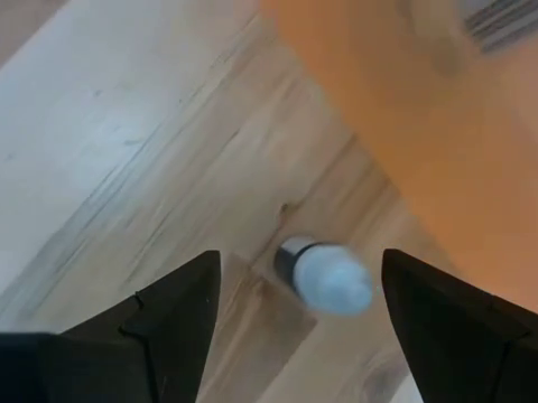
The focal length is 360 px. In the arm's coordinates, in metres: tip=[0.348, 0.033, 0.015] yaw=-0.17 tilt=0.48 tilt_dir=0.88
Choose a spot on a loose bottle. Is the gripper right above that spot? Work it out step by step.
Loose bottle: pixel (324, 274)
Spot straight below the gripper: (305, 268)
Gap right in the picture ≈ 0.000 m
Gap up in the picture ≈ 0.000 m
Picture right, in the arm's axes = (cos(yaw), sin(yaw)) = (cos(-0.17), sin(-0.17)) = (0.986, -0.169)
Picture up, in the arm's axes = (-sin(yaw), cos(yaw)) = (0.169, 0.986)
Move = gap right · picture right + gap up · picture up = 0.000 · (0.986, -0.169) + 0.000 · (0.169, 0.986) = (0.000, 0.000) m
New position = tip + move = (0.348, 0.033) + (0.000, 0.000) = (0.348, 0.033) m
Distance to move = √(0.000² + 0.000²) = 0.000 m
Lined up (within 0.02 m)? 0.000 < 0.02, so yes
